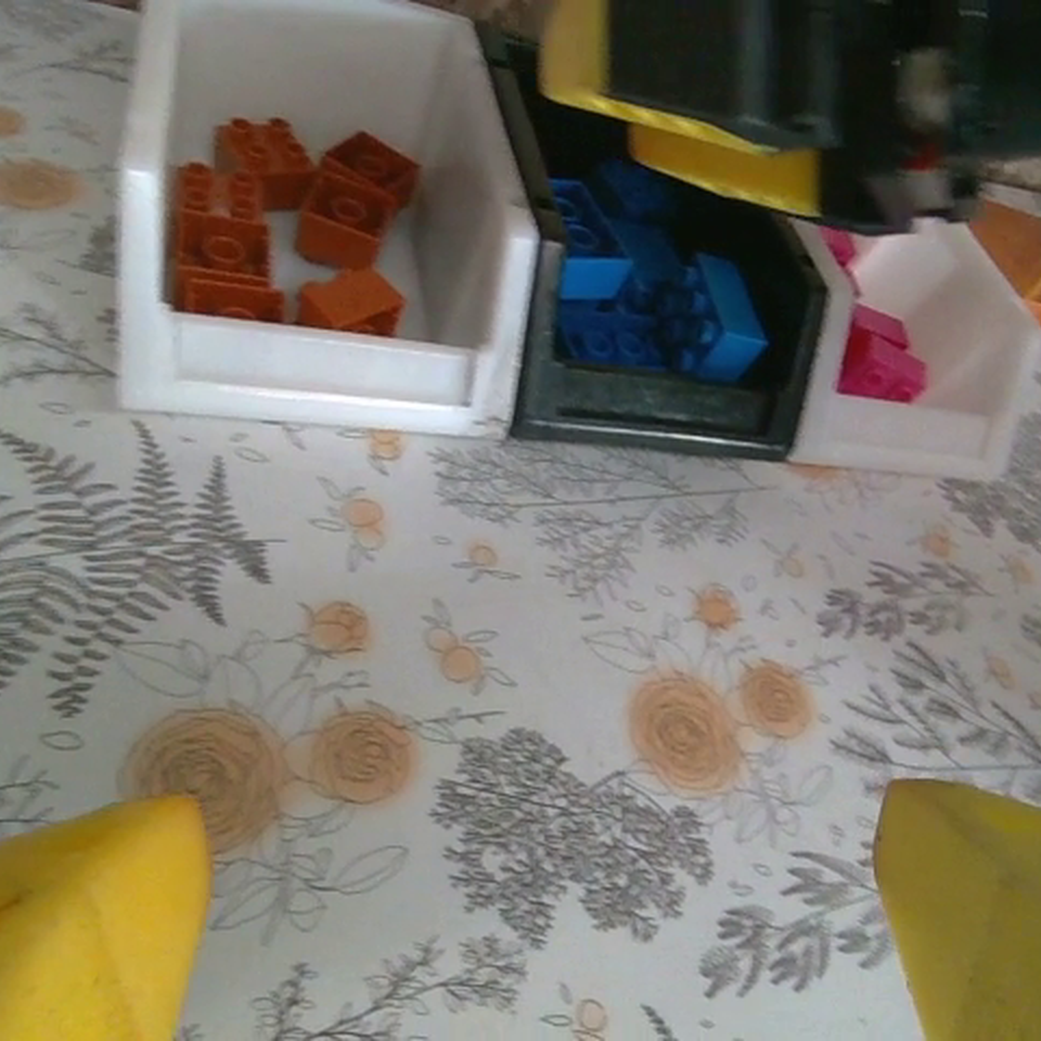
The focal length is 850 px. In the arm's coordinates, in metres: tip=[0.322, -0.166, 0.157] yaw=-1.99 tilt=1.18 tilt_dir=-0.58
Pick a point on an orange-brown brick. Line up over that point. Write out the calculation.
Orange-brown brick: at (356, 302)
Where the gripper would land: (327, 1034)
Offset right in the image ≈ -0.028 m, after correcting for the viewing angle (in raw pixels, the point is right of the landing spot)
Offset up in the image ≈ 0.211 m
Image right, in the arm's axes = (cos(yaw), sin(yaw)) = (cos(-1.99), sin(-1.99)) = (-0.407, -0.913)
Image up, in the arm's axes = (-sin(yaw), cos(yaw)) = (0.913, -0.407)
Move = offset right × image right + offset up × image up = -0.028 × (-0.407, -0.913) + 0.211 × (0.913, -0.407) = (0.204, -0.060) m
Goal = tip + move = (0.322, -0.166) + (0.204, -0.060) = (0.526, -0.226) m
Distance to move = √(0.204² + (-0.060)²) = 0.213 m
Lined up before moving (within 0.02 m)? 0.213 ≥ 0.02, so no
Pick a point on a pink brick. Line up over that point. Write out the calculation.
Pink brick: at (888, 374)
Where the gripper would land: (327, 1034)
Offset right in the image ≈ 0.216 m
Offset up in the image ≈ 0.272 m
Image right, in the arm's axes = (cos(yaw), sin(yaw)) = (cos(-1.99), sin(-1.99)) = (-0.407, -0.913)
Image up, in the arm's axes = (-sin(yaw), cos(yaw)) = (0.913, -0.407)
Move = offset right × image right + offset up × image up = 0.216 × (-0.407, -0.913) + 0.272 × (0.913, -0.407) = (0.160, -0.308) m
Goal = tip + move = (0.322, -0.166) + (0.160, -0.308) = (0.482, -0.474) m
Distance to move = √(0.160² + (-0.308)²) = 0.347 m
Lined up before moving (within 0.02 m)? 0.347 ≥ 0.02, so no
